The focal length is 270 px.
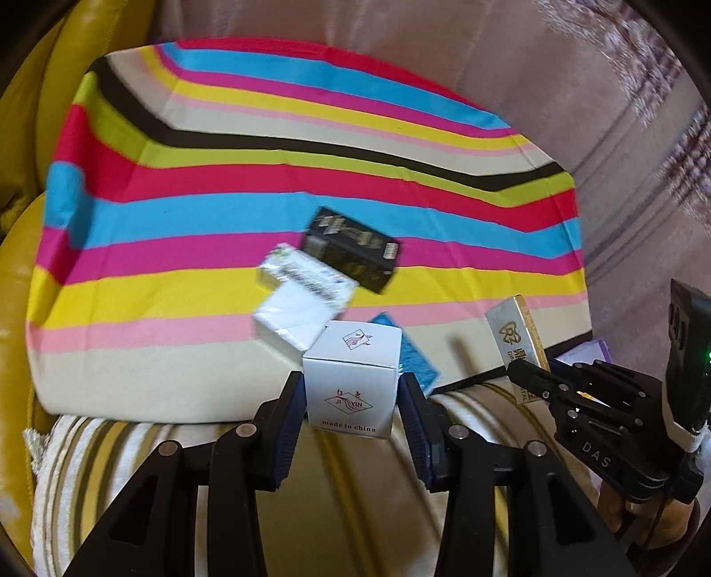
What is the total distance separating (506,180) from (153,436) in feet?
2.257

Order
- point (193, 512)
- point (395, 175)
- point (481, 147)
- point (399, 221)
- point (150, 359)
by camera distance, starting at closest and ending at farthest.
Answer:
point (193, 512) < point (150, 359) < point (399, 221) < point (395, 175) < point (481, 147)

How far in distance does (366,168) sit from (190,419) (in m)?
0.375

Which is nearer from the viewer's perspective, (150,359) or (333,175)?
(150,359)

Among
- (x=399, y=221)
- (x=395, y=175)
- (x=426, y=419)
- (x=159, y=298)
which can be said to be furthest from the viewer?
(x=395, y=175)

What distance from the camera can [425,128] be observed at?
1.604ft

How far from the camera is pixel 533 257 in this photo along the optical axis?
1.357ft

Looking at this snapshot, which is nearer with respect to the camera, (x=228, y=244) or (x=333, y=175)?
(x=228, y=244)

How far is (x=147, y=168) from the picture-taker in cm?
23.1

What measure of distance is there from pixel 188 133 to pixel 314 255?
0.288 m

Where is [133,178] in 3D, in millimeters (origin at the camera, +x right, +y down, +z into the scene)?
(-255, -150, 217)

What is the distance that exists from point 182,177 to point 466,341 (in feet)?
1.190

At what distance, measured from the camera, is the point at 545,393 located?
13.2cm

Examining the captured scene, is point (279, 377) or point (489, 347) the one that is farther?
point (489, 347)

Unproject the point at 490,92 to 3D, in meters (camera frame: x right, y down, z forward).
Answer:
(0.358, -0.547, 0.470)

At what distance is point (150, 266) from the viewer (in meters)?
0.188

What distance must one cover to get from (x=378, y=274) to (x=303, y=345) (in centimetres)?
9.3

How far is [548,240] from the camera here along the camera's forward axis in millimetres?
450

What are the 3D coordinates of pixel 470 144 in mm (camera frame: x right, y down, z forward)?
(281, -381, 515)

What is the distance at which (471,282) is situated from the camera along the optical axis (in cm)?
30.4

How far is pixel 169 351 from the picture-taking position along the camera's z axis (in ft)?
0.536

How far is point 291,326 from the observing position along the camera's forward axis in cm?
16.9

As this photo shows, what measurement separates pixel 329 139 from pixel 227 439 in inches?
17.31
